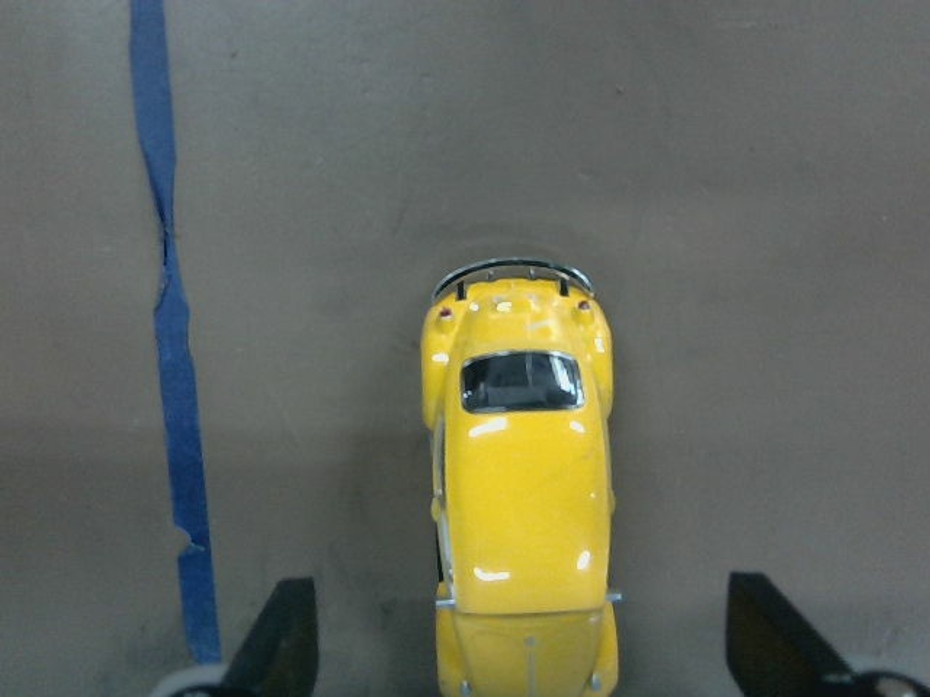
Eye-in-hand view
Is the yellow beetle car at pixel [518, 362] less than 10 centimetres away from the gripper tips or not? yes
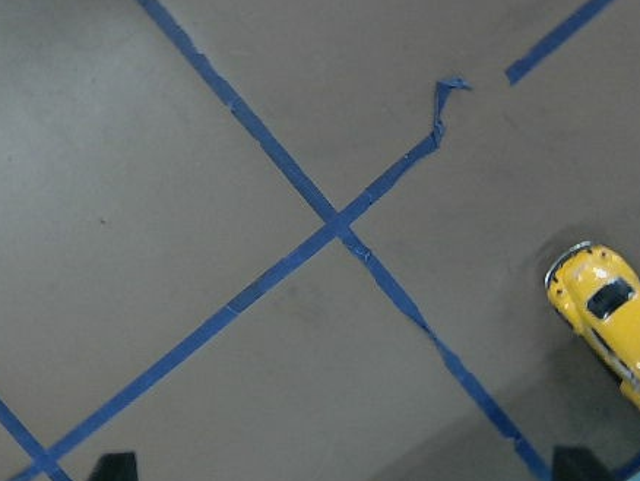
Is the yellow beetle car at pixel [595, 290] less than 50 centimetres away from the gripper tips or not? yes
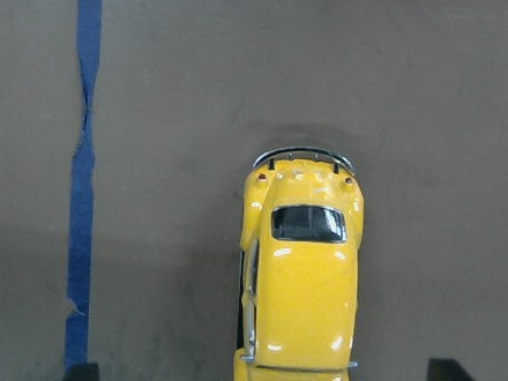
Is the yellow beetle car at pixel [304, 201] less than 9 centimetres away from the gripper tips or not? yes
